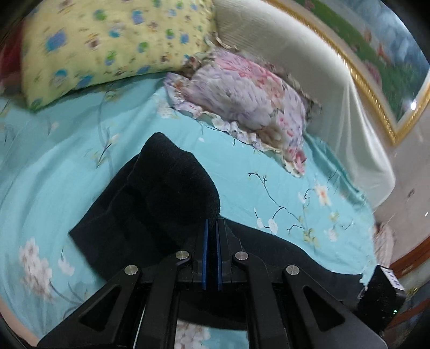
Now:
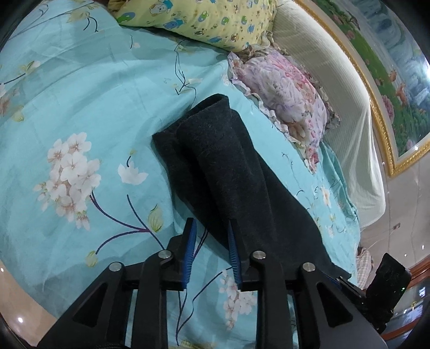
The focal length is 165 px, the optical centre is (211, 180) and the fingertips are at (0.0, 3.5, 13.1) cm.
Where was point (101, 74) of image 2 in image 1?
[28, 181]
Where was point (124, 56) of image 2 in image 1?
[43, 149]
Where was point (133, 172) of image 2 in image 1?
[67, 265]
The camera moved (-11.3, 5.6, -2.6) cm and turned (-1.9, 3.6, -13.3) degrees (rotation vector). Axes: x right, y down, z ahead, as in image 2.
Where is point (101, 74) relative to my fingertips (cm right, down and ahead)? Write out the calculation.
In image 1: (28, 181)
Lens distortion: too large to triangulate
Depth ≈ 12.1 cm
Right of the camera ≈ -12.0 cm
Down from the camera ≈ -11.5 cm
Offset = (right, down, depth) − fingertips = (-12.0, -11.5, 12.1) − (0.0, 3.5, 13.1) = (-12.0, -15.0, -1.0) cm
Between the fingers? no
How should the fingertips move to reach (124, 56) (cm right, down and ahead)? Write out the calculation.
In image 1: (43, 149)
Lens distortion: too large to triangulate
Depth ≈ 14.4 cm
Right of the camera ≈ -11.1 cm
Down from the camera ≈ -15.8 cm
Offset = (right, down, depth) − fingertips = (-11.1, -15.8, 14.4) − (0.0, 3.5, 13.1) = (-11.1, -19.3, 1.3) cm
Between the fingers? no
